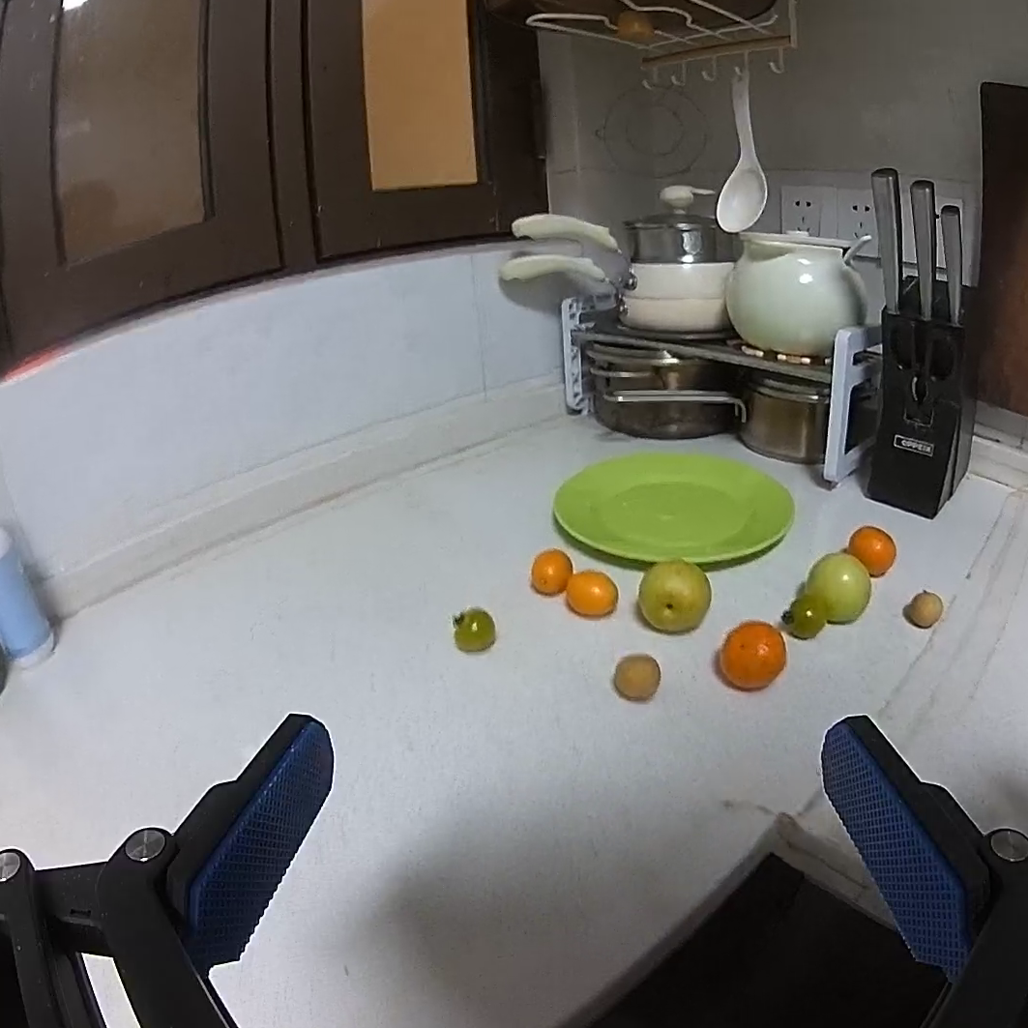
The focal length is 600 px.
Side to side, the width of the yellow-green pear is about 0.049 meters.
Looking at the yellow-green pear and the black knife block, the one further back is the black knife block.
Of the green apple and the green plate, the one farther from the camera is the green plate.
